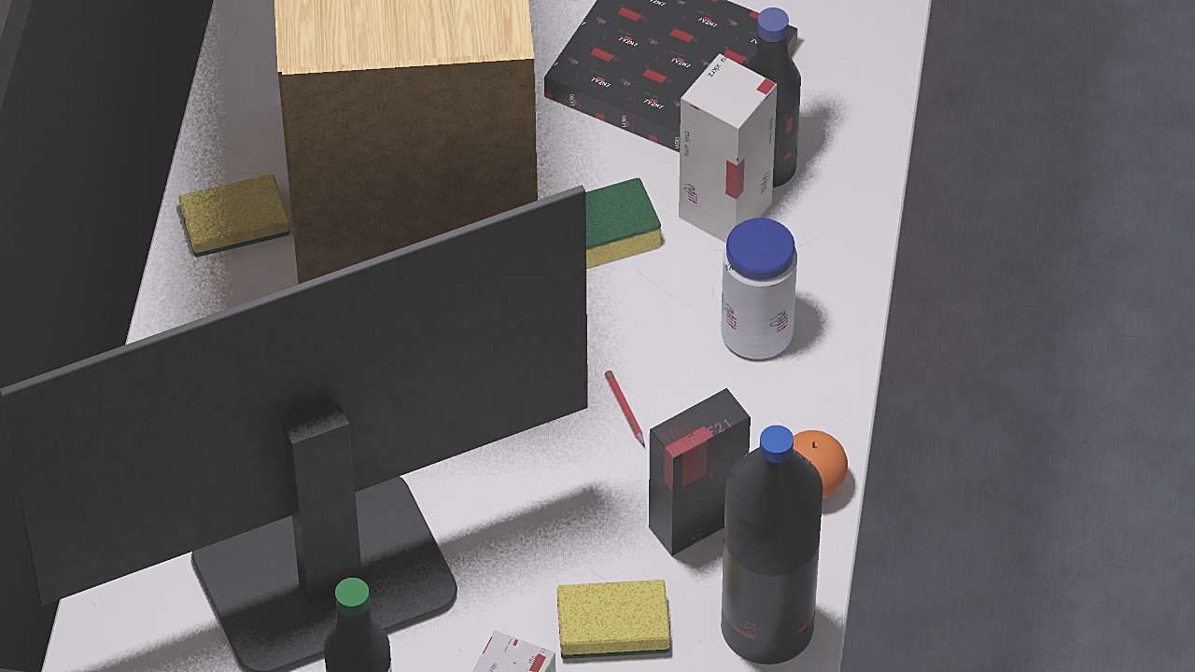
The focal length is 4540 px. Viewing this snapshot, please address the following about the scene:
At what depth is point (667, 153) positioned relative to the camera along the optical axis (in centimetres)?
461.4

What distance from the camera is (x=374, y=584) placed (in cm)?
430.2

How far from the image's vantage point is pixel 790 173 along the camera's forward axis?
4585mm

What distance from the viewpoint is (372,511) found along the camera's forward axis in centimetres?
435.0

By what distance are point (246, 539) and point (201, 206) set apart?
393mm

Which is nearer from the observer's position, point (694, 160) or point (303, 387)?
point (303, 387)

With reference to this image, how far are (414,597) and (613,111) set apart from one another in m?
0.605

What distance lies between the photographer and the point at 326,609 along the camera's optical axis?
4286 millimetres

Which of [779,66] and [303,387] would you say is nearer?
[303,387]

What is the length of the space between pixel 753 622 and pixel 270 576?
468 mm

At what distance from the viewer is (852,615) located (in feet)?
16.940

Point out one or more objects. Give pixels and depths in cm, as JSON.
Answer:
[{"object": "box", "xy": [726, 147], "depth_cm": 442.4}, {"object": "sponge", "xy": [612, 619], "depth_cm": 425.8}]

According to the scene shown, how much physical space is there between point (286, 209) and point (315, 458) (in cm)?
53.1

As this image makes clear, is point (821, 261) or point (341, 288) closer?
point (341, 288)

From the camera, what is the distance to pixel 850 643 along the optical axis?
5.142 meters

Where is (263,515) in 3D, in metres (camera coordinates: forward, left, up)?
(4.189, 0.308, -0.166)

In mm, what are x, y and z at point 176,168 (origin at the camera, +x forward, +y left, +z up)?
(4605, 426, 170)

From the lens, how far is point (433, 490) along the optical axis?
4376mm
